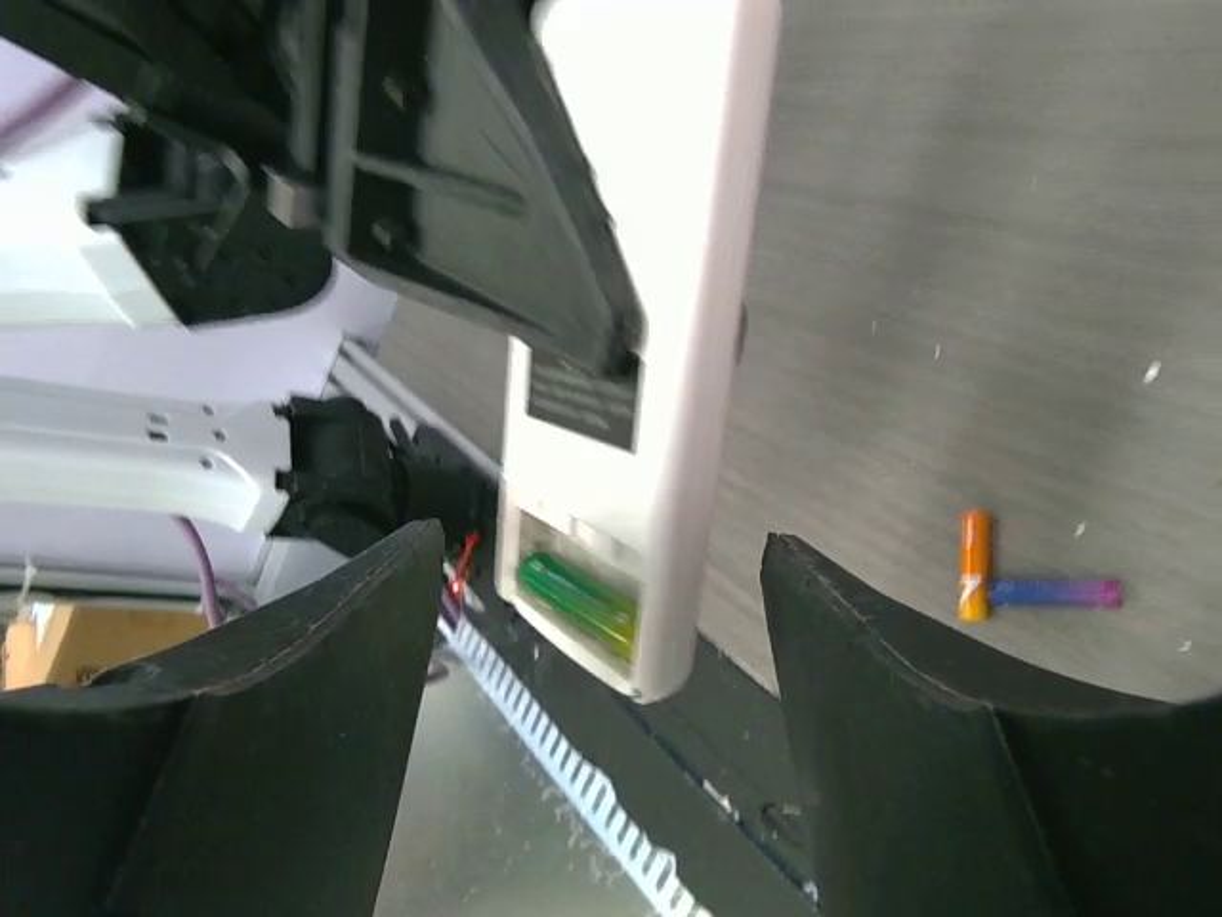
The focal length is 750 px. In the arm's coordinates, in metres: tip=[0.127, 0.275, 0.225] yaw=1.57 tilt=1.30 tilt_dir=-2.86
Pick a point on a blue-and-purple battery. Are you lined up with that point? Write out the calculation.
Blue-and-purple battery: at (1041, 595)
Spot straight below the gripper: (600, 548)
Offset right in the picture ≈ 0.022 m
Offset up in the picture ≈ 0.007 m (measured parallel to the ground, though from here the point appears below the landing spot)
Picture right, in the arm's axes = (cos(yaw), sin(yaw)) = (cos(1.57), sin(1.57)) = (0.001, 1.000)
Picture up, in the arm's axes = (-sin(yaw), cos(yaw)) = (-1.000, 0.001)
Move = offset right * picture right + offset up * picture up = 0.022 * (0.001, 1.000) + 0.007 * (-1.000, 0.001) = (-0.007, 0.022) m
New position = tip + move = (0.127, 0.275) + (-0.007, 0.022) = (0.120, 0.297) m
Distance to move = sqrt((-0.007)^2 + 0.022^2) = 0.023 m
Lined up (within 0.02 m)? 0.023 >= 0.02, so no
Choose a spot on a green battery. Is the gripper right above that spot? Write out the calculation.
Green battery: at (573, 597)
Spot straight below the gripper: (600, 548)
Offset right in the picture ≈ -0.009 m
Offset up in the picture ≈ -0.009 m
Picture right, in the arm's axes = (cos(yaw), sin(yaw)) = (cos(1.57), sin(1.57)) = (0.001, 1.000)
Picture up, in the arm's axes = (-sin(yaw), cos(yaw)) = (-1.000, 0.001)
Move = offset right * picture right + offset up * picture up = -0.009 * (0.001, 1.000) + (-0.009) * (-1.000, 0.001) = (0.009, -0.009) m
New position = tip + move = (0.127, 0.275) + (0.009, -0.009) = (0.136, 0.266) m
Distance to move = sqrt(0.009^2 + (-0.009)^2) = 0.013 m
Lined up (within 0.02 m)? 0.013 < 0.02, so yes
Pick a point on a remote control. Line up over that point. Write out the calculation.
Remote control: at (650, 383)
Spot straight below the gripper: (600, 548)
Offset right in the picture ≈ 0.028 m
Offset up in the picture ≈ 0.022 m
Picture right, in the arm's axes = (cos(yaw), sin(yaw)) = (cos(1.57), sin(1.57)) = (0.001, 1.000)
Picture up, in the arm's axes = (-sin(yaw), cos(yaw)) = (-1.000, 0.001)
Move = offset right * picture right + offset up * picture up = 0.028 * (0.001, 1.000) + 0.022 * (-1.000, 0.001) = (-0.022, 0.028) m
New position = tip + move = (0.127, 0.275) + (-0.022, 0.028) = (0.105, 0.303) m
Distance to move = sqrt((-0.022)^2 + 0.028^2) = 0.036 m
Already lined up (within 0.02 m)? 0.036 >= 0.02, so no
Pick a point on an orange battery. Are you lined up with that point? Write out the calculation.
Orange battery: at (976, 564)
Spot straight below the gripper: (600, 548)
Offset right in the picture ≈ 0.002 m
Offset up in the picture ≈ 0.021 m (measured parallel to the ground, though from here the point appears below the landing spot)
Picture right, in the arm's axes = (cos(yaw), sin(yaw)) = (cos(1.57), sin(1.57)) = (0.001, 1.000)
Picture up, in the arm's axes = (-sin(yaw), cos(yaw)) = (-1.000, 0.001)
Move = offset right * picture right + offset up * picture up = 0.002 * (0.001, 1.000) + 0.021 * (-1.000, 0.001) = (-0.021, 0.002) m
New position = tip + move = (0.127, 0.275) + (-0.021, 0.002) = (0.106, 0.277) m
Distance to move = sqrt((-0.021)^2 + 0.002^2) = 0.021 m
Lined up (within 0.02 m)? 0.021 >= 0.02, so no
